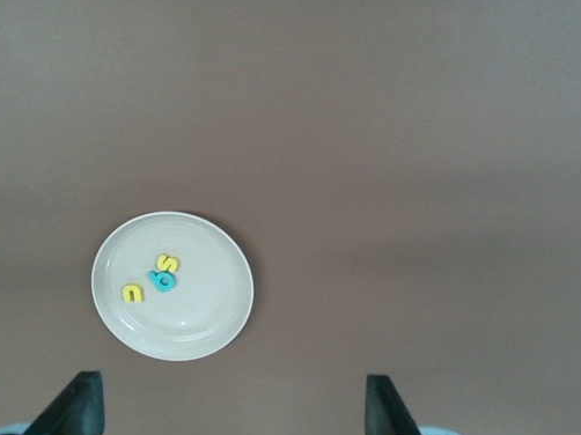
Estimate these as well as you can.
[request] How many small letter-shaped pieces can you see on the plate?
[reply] There are three small letter-shaped pieces on the plate.
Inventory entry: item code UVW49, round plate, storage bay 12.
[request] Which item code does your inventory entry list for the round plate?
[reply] The item code listed for the round plate is UVW49.
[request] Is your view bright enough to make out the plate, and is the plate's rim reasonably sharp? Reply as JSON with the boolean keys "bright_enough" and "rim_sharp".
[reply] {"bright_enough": true, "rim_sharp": true}
[request] What's the distance from my viewpoint to the point at (541, 5) (millimeters)? Answer in JSON.
[reply] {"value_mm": 497}
[request] How far do you reckon the point at (522, 293) is from the point at (541, 5) (millimeters)? Answer in JSON.
[reply] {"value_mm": 341}
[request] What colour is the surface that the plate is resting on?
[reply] Greyish brown
[request] Measure how far the beige plate located at (201, 289) and the point at (137, 434) are from each other. (Unit: millimeters) Answer in JSON.
[reply] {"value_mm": 250}
